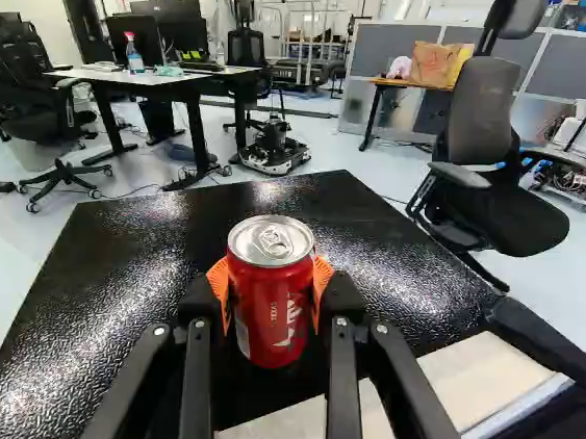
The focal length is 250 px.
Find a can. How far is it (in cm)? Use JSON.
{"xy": [272, 247], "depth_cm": 16.1}
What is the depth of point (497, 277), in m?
1.328
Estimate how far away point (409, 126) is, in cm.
296.5
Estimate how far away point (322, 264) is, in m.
0.178
